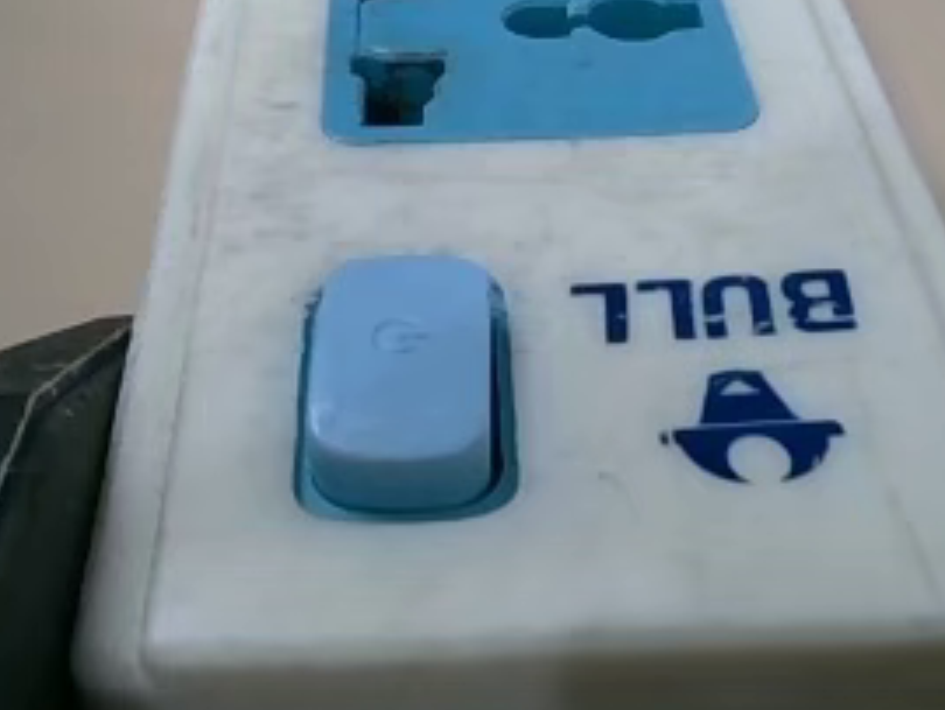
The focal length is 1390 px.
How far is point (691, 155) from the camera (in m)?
0.094
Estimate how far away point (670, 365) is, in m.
0.079
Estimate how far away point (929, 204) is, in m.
0.090
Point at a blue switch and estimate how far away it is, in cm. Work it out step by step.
Location: (400, 372)
Edges: (306, 386), (498, 386)
Span in the image = 498 - 306 = 192 px
Physical span ≈ 1.0 cm
Depth = focal length · physical span / span in the image = 1390 · 1.0 / 192 = 7.2 cm
